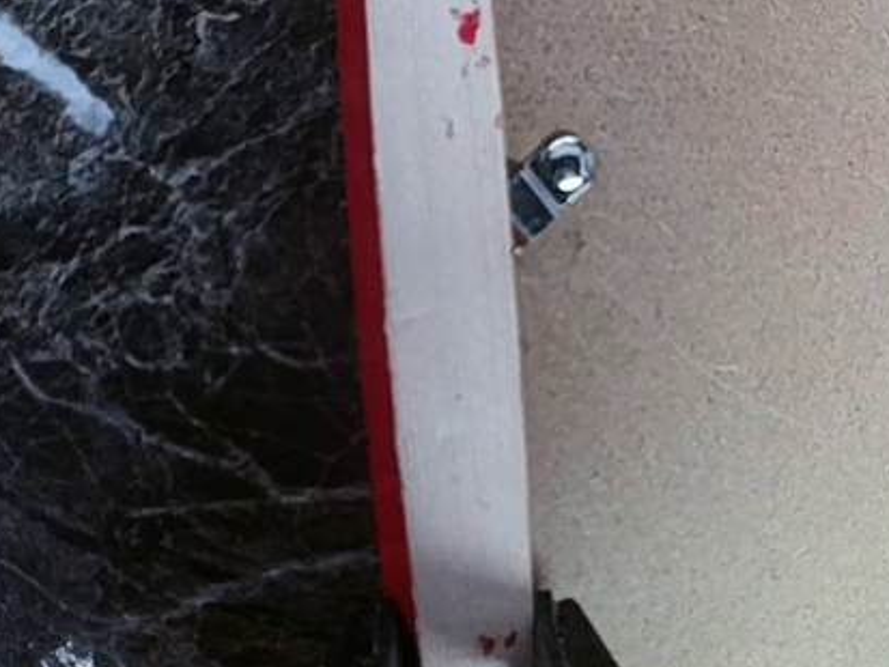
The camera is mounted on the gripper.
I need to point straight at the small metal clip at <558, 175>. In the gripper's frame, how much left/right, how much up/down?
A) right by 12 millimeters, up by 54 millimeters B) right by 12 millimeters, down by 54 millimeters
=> A
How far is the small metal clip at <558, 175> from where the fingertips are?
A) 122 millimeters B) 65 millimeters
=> B
